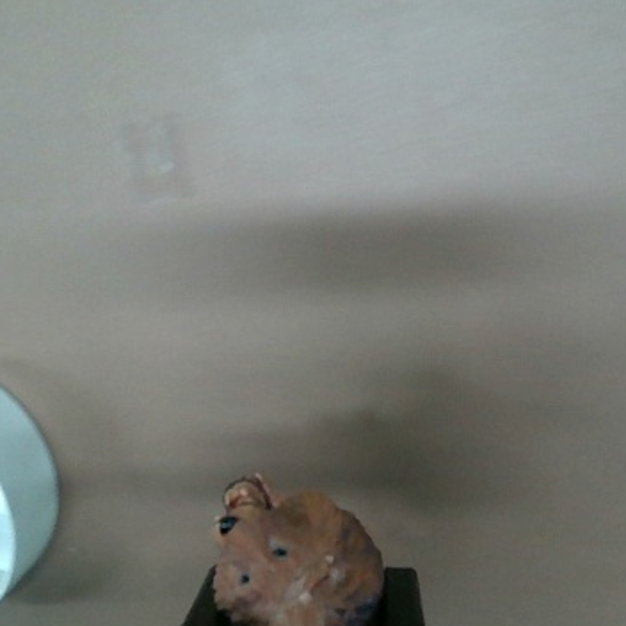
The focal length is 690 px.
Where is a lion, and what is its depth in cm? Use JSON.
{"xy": [297, 594], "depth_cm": 13.1}
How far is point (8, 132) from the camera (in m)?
0.253
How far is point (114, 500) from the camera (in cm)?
29.4
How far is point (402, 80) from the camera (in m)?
0.241
